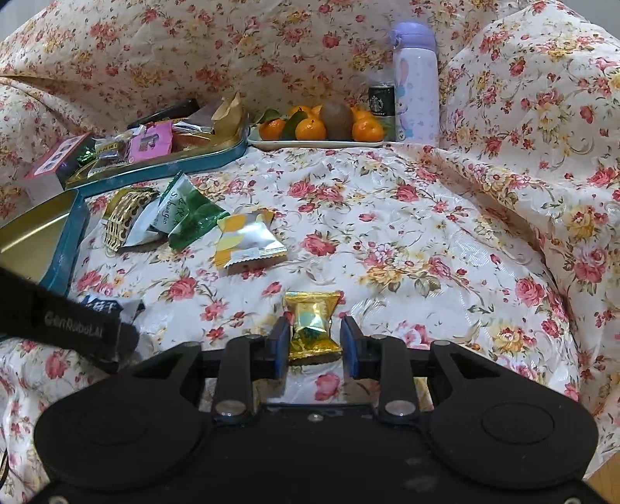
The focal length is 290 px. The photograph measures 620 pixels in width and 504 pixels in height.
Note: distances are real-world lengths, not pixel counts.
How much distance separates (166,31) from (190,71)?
89 mm

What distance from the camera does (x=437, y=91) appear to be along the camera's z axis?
33.2cm

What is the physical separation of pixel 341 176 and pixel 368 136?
0.330 feet

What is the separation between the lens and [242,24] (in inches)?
12.77

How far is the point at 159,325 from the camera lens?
17.2cm

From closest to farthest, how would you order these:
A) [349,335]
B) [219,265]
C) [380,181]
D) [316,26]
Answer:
[349,335] < [219,265] < [380,181] < [316,26]

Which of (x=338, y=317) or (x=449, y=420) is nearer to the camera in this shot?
(x=449, y=420)

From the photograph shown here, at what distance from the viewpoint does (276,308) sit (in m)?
0.180

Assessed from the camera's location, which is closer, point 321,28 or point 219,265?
point 219,265

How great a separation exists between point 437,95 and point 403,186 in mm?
176

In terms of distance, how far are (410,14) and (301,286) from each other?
415 mm

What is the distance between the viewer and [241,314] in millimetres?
178

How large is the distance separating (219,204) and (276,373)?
0.223 m

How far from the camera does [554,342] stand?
14.2 cm

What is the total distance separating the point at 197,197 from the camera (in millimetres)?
245

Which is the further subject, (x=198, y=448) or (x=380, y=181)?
(x=380, y=181)

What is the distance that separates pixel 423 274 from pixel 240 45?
1.390 ft

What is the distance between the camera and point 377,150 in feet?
1.108

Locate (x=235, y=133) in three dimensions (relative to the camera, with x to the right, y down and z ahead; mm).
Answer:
(-115, -169, 369)

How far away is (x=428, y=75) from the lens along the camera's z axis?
31.5 centimetres

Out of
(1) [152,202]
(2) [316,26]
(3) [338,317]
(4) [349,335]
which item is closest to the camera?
(4) [349,335]

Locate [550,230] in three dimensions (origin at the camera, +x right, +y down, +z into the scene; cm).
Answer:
(17.1, -1.7, 16.0)

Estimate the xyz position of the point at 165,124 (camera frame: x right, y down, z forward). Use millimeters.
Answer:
(-222, -189, 349)
